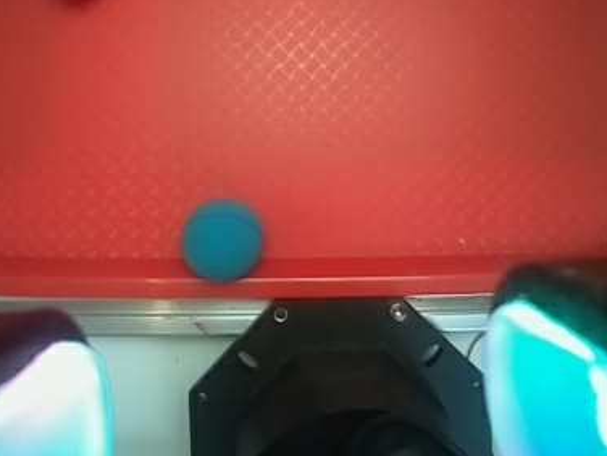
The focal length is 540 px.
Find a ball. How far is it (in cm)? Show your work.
Position in the image: (223, 240)
Edge pixels: (221, 199), (221, 282)
Span in the image = 282 - 199 = 83 px
Physical span ≈ 3.9 cm
Depth = focal length * physical span / span in the image = 540 * 3.9 / 83 = 25.4 cm
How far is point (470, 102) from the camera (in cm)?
28.5
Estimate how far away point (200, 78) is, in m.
0.285
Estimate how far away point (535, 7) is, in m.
0.288
